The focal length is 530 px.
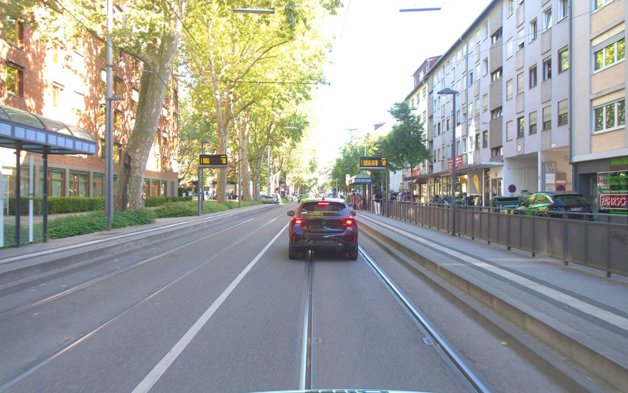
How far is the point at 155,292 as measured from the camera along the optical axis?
8.59 metres

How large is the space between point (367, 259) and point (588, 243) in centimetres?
523

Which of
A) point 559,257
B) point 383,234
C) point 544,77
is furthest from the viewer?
point 544,77

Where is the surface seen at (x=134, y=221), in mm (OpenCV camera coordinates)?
(-7349, 1063, 21010)

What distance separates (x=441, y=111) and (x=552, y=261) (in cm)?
4843

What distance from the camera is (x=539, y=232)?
11.1 meters

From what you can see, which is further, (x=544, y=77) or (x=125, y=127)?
(x=125, y=127)

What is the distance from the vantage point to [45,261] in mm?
9540

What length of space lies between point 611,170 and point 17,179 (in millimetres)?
23811

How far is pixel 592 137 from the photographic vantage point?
25852mm

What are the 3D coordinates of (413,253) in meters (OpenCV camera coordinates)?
(2.15, 1.30, 11.95)

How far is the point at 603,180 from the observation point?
2732 centimetres

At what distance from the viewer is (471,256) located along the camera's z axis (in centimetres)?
1056

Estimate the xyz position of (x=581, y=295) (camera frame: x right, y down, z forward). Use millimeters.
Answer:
(3188, 1187, 6422)

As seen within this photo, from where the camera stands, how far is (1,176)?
12.0m

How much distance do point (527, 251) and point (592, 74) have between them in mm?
17570

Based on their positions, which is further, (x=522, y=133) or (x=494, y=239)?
(x=522, y=133)

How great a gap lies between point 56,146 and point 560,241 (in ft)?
35.5

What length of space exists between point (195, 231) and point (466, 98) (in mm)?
33925

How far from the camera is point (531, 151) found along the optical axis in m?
33.4

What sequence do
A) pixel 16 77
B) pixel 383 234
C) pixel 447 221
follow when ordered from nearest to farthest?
pixel 383 234
pixel 447 221
pixel 16 77

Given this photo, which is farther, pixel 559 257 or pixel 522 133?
pixel 522 133

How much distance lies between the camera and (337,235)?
12.1 metres
